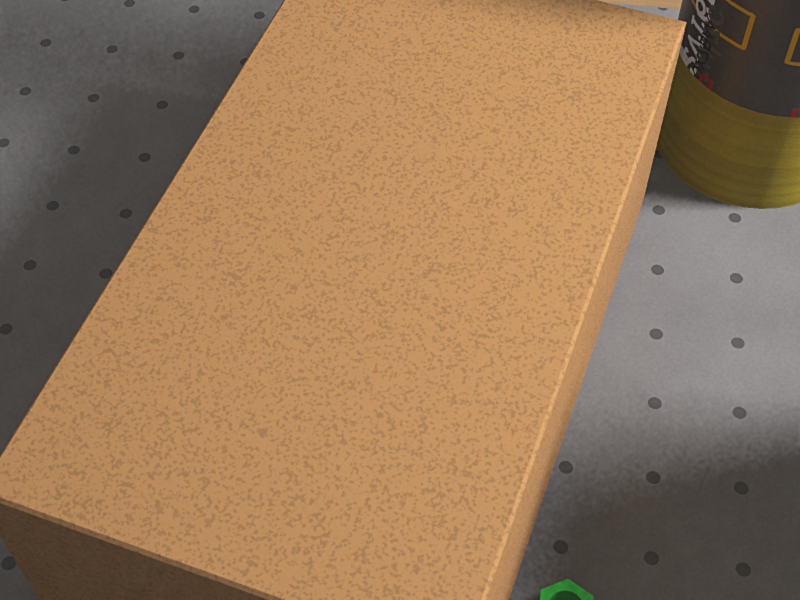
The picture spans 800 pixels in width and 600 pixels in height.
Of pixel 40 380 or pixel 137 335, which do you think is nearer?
pixel 137 335

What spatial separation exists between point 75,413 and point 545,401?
9.6cm

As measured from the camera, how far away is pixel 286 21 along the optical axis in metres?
0.33

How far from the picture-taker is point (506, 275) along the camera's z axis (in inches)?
11.01

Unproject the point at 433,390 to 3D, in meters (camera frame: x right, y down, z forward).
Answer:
(0.007, 0.019, 0.263)

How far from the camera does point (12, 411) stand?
345 mm

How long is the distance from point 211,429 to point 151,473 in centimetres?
1.5

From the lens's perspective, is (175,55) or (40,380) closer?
(40,380)

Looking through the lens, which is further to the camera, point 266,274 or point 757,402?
point 757,402

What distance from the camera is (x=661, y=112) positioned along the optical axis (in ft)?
1.11

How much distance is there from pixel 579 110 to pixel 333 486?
0.382ft

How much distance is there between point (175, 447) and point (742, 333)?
0.18m

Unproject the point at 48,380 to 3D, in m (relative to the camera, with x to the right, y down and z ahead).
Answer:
(-0.073, 0.017, 0.264)

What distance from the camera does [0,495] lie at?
0.25m

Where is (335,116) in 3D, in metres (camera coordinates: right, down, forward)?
(-0.016, -0.044, 0.307)

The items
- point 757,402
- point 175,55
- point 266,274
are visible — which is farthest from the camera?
point 175,55

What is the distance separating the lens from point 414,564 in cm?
24.0

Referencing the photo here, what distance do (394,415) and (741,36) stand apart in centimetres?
15.4

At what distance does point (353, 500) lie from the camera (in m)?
0.25

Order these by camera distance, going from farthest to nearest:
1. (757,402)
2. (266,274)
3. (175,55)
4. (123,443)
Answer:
(175,55), (757,402), (266,274), (123,443)

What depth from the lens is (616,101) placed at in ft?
1.02

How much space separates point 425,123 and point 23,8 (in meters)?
0.20

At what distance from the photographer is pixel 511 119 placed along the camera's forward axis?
1.007ft
